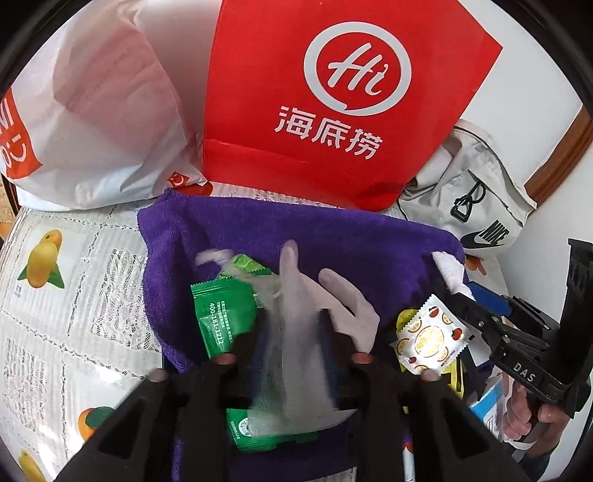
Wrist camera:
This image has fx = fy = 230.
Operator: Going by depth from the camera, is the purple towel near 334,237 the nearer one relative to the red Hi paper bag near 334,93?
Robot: no
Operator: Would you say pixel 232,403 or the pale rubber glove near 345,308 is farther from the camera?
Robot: pale rubber glove near 345,308
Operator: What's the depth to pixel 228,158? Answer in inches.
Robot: 8.0
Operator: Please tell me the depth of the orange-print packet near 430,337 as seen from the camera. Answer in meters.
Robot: 0.167
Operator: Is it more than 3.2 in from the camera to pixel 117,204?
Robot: yes
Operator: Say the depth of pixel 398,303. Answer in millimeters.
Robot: 217
